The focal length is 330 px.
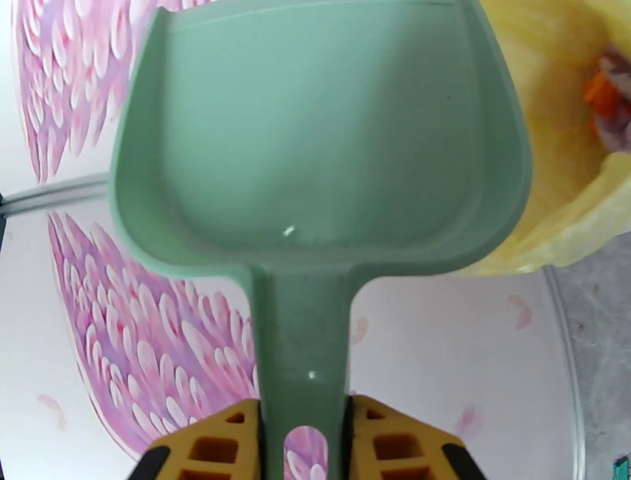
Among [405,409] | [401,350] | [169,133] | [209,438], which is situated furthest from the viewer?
[401,350]

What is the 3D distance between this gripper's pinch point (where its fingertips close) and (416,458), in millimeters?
39

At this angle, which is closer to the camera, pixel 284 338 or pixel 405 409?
pixel 284 338

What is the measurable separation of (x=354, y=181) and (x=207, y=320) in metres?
0.34

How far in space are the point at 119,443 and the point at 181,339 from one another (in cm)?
17.8

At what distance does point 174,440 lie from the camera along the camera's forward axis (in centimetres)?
6.4

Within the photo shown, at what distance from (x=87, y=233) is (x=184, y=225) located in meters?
0.43

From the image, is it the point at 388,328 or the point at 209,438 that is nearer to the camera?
the point at 209,438

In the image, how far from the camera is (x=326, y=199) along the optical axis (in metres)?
0.11

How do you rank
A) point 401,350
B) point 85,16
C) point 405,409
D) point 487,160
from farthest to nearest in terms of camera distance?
point 401,350 → point 405,409 → point 85,16 → point 487,160

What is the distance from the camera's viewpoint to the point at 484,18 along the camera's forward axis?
0.263ft

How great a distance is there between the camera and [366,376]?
381mm

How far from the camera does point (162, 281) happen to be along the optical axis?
0.42m

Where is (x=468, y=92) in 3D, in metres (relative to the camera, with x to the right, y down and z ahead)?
(0.060, -0.057, 0.101)

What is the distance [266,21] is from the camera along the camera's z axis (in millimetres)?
114

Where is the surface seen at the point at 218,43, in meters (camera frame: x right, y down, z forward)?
(-0.038, -0.087, 0.117)

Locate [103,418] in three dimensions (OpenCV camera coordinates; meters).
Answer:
(-0.270, 0.227, 0.326)

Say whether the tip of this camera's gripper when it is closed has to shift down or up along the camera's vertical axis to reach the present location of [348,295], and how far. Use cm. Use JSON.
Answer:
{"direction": "up", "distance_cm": 3.8}

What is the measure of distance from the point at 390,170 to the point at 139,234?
85 mm

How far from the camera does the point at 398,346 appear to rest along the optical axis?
0.40 m

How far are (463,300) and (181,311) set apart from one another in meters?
0.39

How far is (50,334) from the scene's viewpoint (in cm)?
36.2

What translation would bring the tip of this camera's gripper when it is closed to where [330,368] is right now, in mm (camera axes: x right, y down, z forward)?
(3, -20, -17)

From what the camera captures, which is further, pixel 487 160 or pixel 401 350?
pixel 401 350

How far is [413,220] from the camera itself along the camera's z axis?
0.11m

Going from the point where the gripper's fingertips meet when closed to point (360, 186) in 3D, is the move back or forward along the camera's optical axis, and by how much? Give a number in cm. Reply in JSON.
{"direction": "forward", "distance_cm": 1.9}

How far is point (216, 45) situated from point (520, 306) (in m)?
0.52
